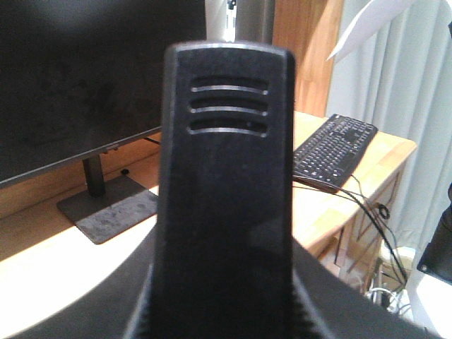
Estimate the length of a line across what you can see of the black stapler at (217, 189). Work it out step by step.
Actual span ≈ 3.0 cm
Edge pixels: (159, 189), (291, 191)
Span in pixels = √((291 - 159)² + (191 - 189)²) = 132 px
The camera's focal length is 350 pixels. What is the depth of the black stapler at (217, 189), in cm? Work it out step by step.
Depth = focal length · actual span / span in pixels = 350 · 3.0 / 132 = 8.0 cm
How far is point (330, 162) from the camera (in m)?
0.89
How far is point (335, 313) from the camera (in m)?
0.07
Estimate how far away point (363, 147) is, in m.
0.97
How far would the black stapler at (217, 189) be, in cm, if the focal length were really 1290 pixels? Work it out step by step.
Depth = focal length · actual span / span in pixels = 1290 · 3.0 / 132 = 29.3 cm
